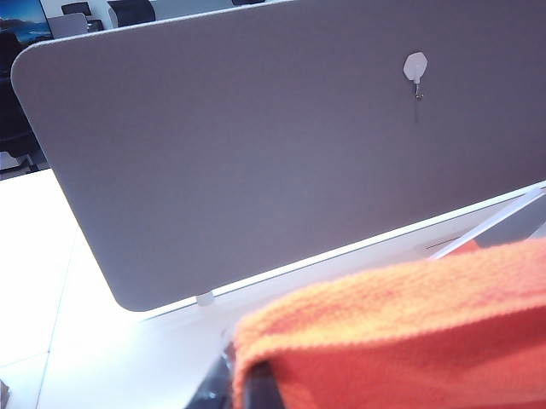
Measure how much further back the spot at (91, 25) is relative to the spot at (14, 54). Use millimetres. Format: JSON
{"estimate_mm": 1035}

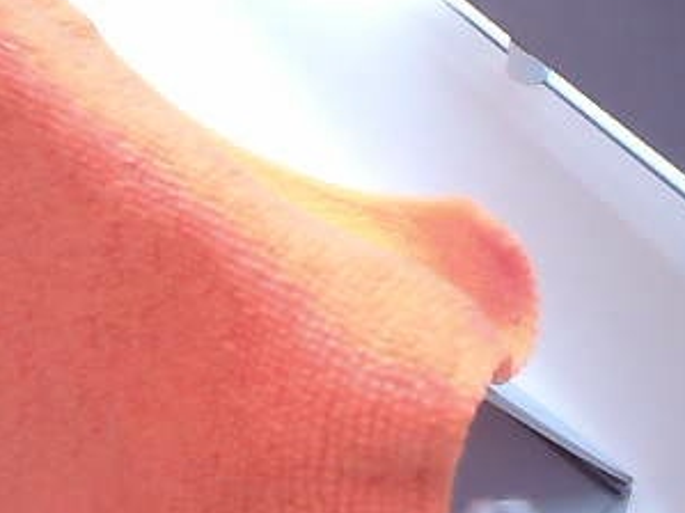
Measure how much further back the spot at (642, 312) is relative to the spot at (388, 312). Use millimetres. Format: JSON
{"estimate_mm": 281}

